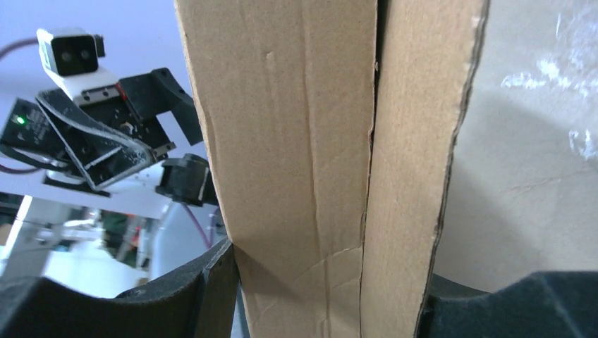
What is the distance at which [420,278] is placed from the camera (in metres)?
0.072

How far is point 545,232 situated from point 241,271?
0.223 meters

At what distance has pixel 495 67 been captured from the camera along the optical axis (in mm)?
280

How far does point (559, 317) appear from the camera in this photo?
0.034 m

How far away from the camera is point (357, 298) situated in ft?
0.388

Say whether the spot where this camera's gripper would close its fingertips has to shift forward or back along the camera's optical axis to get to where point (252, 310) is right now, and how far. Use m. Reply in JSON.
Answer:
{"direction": "back", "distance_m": 0.024}

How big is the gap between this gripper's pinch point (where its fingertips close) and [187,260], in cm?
69.3

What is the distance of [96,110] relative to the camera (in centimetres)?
33.0

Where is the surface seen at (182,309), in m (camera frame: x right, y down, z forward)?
(-0.027, 0.030, 0.068)

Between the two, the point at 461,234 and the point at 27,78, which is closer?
the point at 461,234

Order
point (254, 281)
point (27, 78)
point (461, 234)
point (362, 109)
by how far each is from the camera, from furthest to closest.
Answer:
point (27, 78), point (461, 234), point (254, 281), point (362, 109)

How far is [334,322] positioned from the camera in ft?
0.407

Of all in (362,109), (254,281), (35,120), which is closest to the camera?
(362,109)

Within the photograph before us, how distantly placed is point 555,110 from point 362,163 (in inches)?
9.01

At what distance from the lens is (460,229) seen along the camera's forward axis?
0.267 meters

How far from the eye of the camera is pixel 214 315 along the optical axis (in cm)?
9.1

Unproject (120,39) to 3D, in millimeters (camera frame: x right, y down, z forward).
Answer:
(-385, -281, 633)

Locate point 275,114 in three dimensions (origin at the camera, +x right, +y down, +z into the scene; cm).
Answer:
(-0.9, -1.7, 8.9)

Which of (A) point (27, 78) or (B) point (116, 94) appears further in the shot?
(A) point (27, 78)

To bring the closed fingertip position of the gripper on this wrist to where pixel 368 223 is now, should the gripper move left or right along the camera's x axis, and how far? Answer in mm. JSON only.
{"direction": "right", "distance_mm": 23}

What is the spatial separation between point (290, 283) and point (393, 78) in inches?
3.20

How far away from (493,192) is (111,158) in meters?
0.346

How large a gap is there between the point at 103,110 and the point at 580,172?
43.9 cm

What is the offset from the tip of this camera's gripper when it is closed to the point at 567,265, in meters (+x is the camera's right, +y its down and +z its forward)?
(0.180, 0.036, 0.057)

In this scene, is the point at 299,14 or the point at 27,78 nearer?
the point at 299,14

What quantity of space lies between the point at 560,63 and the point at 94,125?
40.1 cm

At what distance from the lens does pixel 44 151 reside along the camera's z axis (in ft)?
1.108
